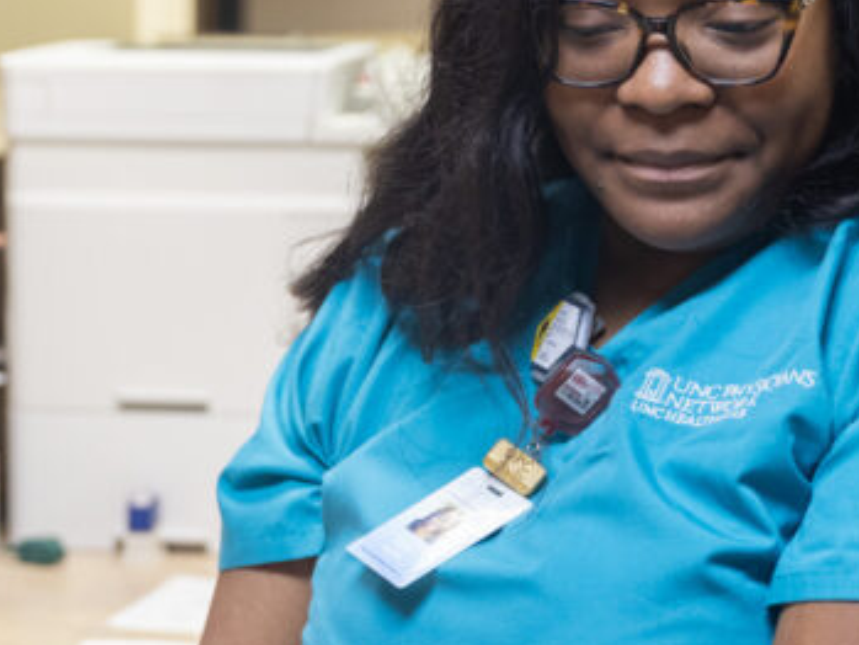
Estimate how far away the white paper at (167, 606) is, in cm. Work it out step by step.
Edges: (111, 617), (205, 622)
True size ≈ 8.9 cm
Size in pixels = sqrt((205 - 111)^2 + (622 - 617)^2) = 94 px
Focal length ≈ 2580 px
Depth = focal length * true size / size in pixels = 2580 * 8.9 / 94 = 244.3 cm
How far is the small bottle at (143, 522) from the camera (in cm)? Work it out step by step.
Edges: (141, 490), (141, 563)
True size ≈ 7.5 cm
Size in pixels = 563 - 490 = 73 px
Depth = focal length * true size / size in pixels = 2580 * 7.5 / 73 = 265.1 cm
